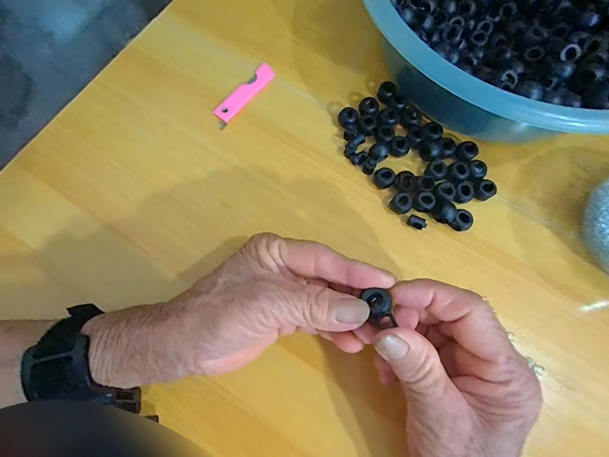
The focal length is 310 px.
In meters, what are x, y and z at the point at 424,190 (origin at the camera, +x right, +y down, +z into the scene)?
(0.097, -0.031, 0.251)

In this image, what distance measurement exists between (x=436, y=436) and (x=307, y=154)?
0.216 metres

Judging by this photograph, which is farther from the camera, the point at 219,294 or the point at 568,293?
the point at 568,293

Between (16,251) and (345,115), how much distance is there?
304 millimetres

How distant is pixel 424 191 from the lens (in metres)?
0.251

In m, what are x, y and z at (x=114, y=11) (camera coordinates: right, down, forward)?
(-0.365, -0.416, 0.594)

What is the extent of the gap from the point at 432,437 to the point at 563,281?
0.605 feet

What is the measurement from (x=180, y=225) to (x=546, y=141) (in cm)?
33.3

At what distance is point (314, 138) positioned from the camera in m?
0.279

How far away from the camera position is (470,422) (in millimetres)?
148

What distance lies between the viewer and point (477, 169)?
26.0cm

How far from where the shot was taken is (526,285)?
0.245 m

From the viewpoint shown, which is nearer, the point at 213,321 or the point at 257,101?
the point at 213,321

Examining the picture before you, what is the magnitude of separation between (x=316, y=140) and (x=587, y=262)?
241 mm

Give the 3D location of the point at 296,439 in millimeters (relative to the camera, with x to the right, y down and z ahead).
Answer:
(-5, 145, 213)

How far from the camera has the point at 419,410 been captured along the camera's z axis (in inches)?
5.98

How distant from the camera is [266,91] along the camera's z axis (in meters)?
0.291

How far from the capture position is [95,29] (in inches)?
23.70

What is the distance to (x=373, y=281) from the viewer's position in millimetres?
167

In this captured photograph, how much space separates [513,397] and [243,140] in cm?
25.5

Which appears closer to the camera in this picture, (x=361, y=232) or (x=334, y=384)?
(x=334, y=384)

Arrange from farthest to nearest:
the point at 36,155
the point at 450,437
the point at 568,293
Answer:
the point at 36,155 > the point at 568,293 > the point at 450,437

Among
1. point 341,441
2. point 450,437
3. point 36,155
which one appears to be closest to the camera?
point 450,437
